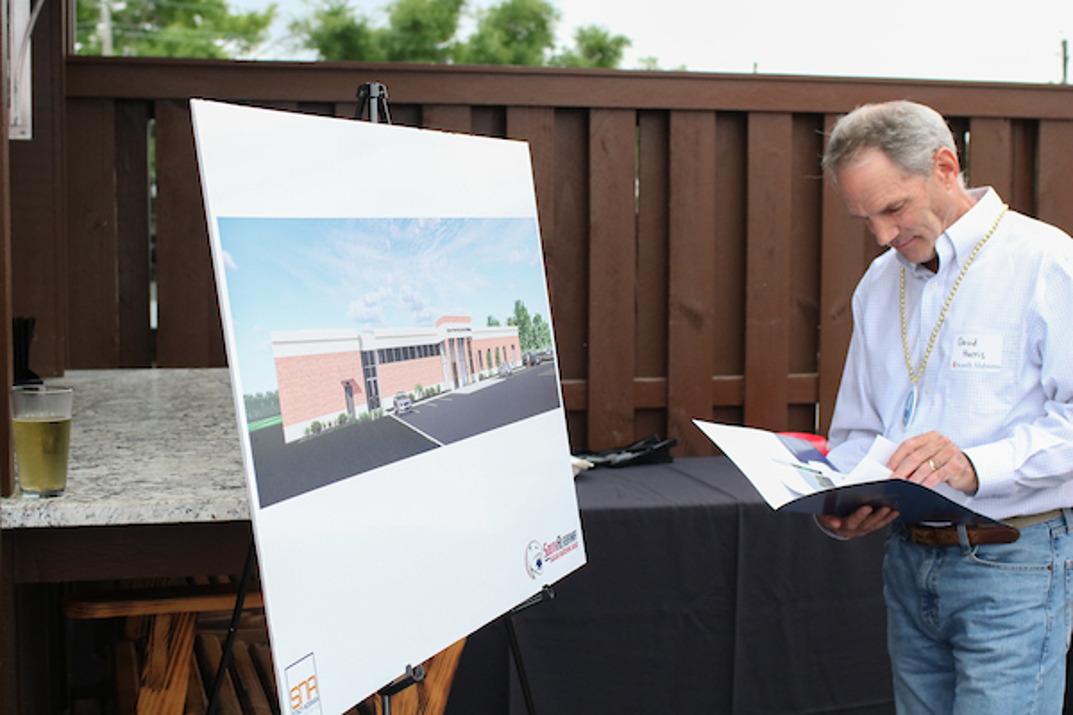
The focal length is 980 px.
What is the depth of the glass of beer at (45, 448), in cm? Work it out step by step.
Edges: (41, 385), (41, 497)
Real size ≈ 16.3 cm
Size in the image = 497 - 385 = 112 px
Depth = focal length * real size / size in the image = 980 * 16.3 / 112 = 142.6 cm
